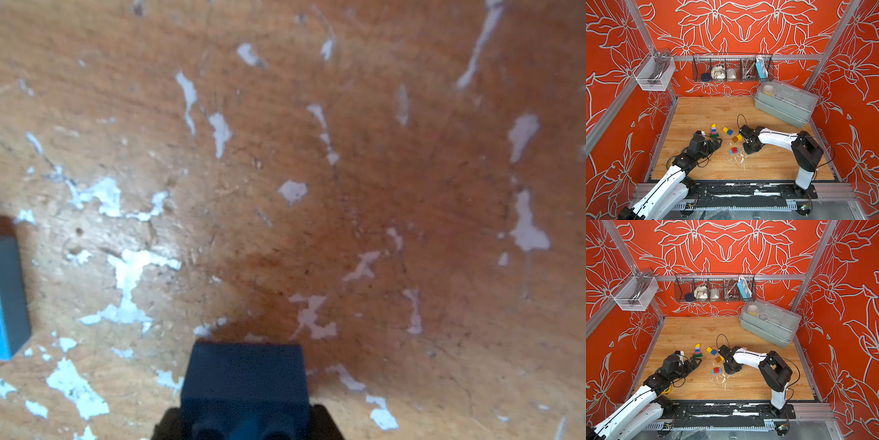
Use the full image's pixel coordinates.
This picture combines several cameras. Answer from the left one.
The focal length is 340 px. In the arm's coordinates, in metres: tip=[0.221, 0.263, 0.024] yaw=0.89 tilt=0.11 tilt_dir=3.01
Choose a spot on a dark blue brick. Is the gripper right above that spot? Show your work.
Dark blue brick: at (247, 381)
Going straight down, the gripper lands at: (248, 424)
Error right in the image ≈ -0.001 m
Error up in the image ≈ 0.017 m
Image right, in the arm's axes = (cos(yaw), sin(yaw)) = (cos(0.89), sin(0.89)) = (0.629, 0.777)
Image up, in the arm's axes = (-sin(yaw), cos(yaw)) = (-0.777, 0.629)
Move = error right × image right + error up × image up = -0.001 × (0.629, 0.777) + 0.017 × (-0.777, 0.629) = (-0.014, 0.010) m
Goal = tip + move = (0.221, 0.263) + (-0.014, 0.010) = (0.207, 0.273) m
Distance to move = √((-0.014)² + 0.010²) = 0.017 m
Lined up (within 0.02 m)? 0.017 < 0.02, so yes
